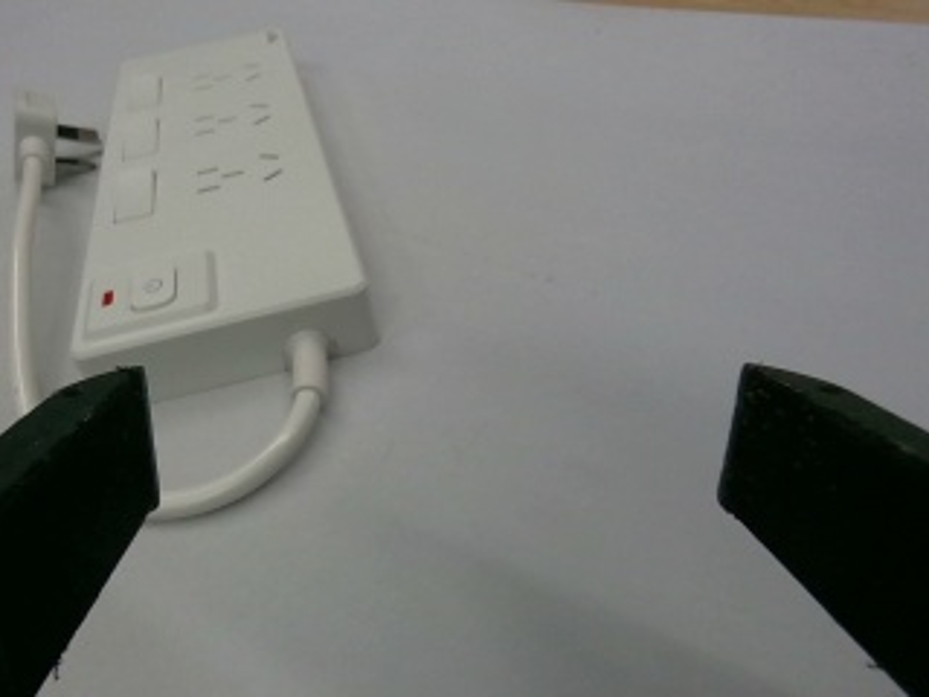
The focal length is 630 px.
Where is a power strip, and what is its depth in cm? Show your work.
Pixel: (222, 262)
Endpoints: (88, 243), (331, 185)
Size in the image = √((331 - 88)² + (243 - 185)²) = 250 px
Actual size ≈ 8.3 cm
Depth = focal length × actual size / size in the image = 630 × 8.3 / 250 = 20.9 cm
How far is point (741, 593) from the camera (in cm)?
13.4
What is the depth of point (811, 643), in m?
0.13
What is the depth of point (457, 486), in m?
0.16
